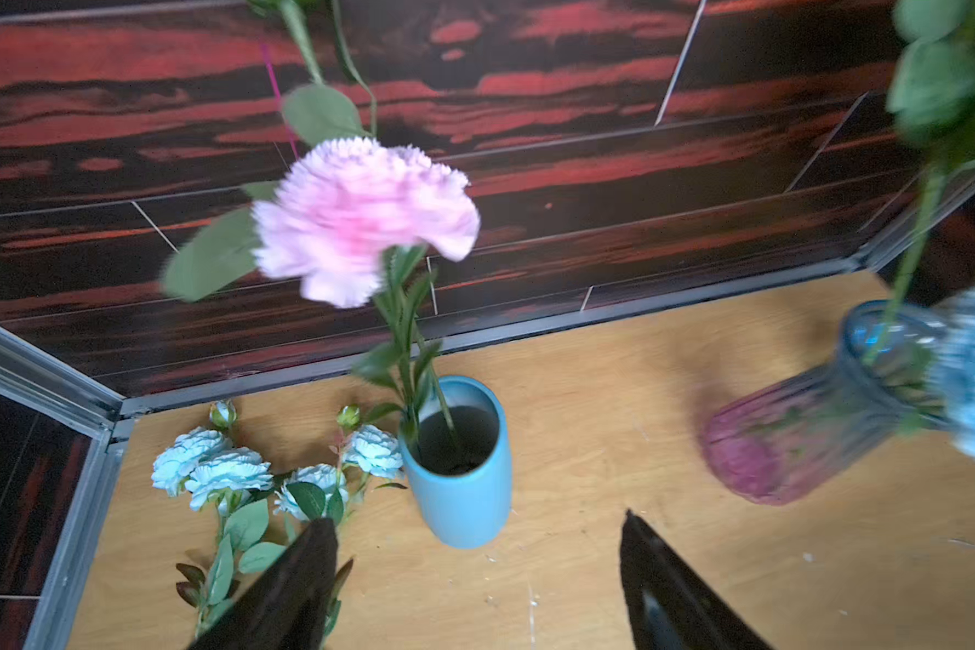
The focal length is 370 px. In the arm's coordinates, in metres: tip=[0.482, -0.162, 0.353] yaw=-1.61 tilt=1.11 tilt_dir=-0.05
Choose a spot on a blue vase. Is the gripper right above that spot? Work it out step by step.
Blue vase: at (460, 492)
Going straight down, the gripper lands at: (465, 597)
Error right in the image ≈ -0.004 m
Error up in the image ≈ 0.048 m
Image right, in the arm's axes = (cos(yaw), sin(yaw)) = (cos(-1.61), sin(-1.61)) = (-0.039, -0.999)
Image up, in the arm's axes = (-sin(yaw), cos(yaw)) = (0.999, -0.039)
Move = error right × image right + error up × image up = -0.004 × (-0.039, -0.999) + 0.048 × (0.999, -0.039) = (0.048, 0.002) m
Goal = tip + move = (0.482, -0.162) + (0.048, 0.002) = (0.530, -0.160) m
Distance to move = √(0.048² + 0.002²) = 0.048 m
Lined up (within 0.02 m)? 0.048 ≥ 0.02, so no
